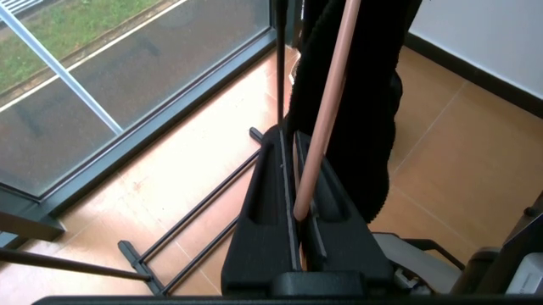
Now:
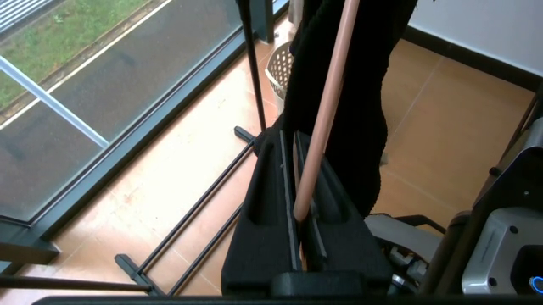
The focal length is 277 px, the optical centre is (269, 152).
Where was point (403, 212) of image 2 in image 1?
[412, 234]
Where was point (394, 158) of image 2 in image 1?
[407, 179]
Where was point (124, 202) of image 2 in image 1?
[133, 189]
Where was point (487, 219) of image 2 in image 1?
[521, 261]
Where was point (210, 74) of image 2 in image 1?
[232, 73]
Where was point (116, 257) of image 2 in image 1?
[119, 242]
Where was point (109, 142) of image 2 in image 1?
[123, 129]
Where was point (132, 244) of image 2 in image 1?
[136, 232]
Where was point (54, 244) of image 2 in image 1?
[61, 222]
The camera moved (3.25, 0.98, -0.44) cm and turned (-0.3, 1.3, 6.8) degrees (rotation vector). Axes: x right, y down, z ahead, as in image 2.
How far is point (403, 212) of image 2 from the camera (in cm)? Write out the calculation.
In image 1: (412, 234)
Lens distortion: small
Corrected for the turn = (412, 234) rotated by (0.3, -1.3, -6.8) degrees = (412, 215)
Parallax in x = 412 - 403 = 9 px, too small to triangulate
Estimated depth ≈ 113.8 cm
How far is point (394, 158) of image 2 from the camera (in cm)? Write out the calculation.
In image 1: (407, 179)
Lens distortion: small
Corrected for the turn = (407, 179) rotated by (0.3, -1.3, -6.8) degrees = (401, 161)
Parallax in x = 401 - 394 = 7 px, too small to triangulate
Estimated depth ≈ 123.9 cm
